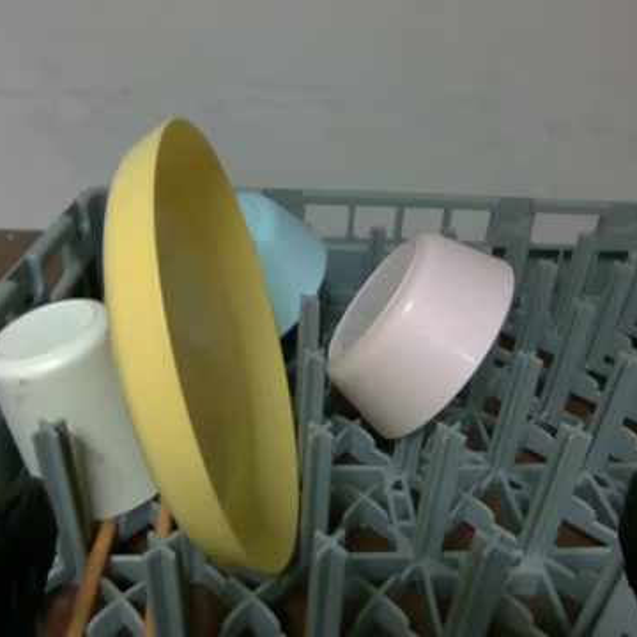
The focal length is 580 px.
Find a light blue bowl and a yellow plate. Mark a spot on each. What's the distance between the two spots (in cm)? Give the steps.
Light blue bowl: at (289, 245), depth ≈ 34.3 cm
Yellow plate: at (199, 361), depth ≈ 27.9 cm
Offset in the image plane ≈ 7.6 cm
Depth offset = 34.3 - 27.9 = 6.4 cm
Straight-line distance = √(offset in the image plane² + depth offset²) = √(7.6² + 6.4²) = 9.9 cm
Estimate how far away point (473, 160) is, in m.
0.586
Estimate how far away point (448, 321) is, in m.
0.269
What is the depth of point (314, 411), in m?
0.285
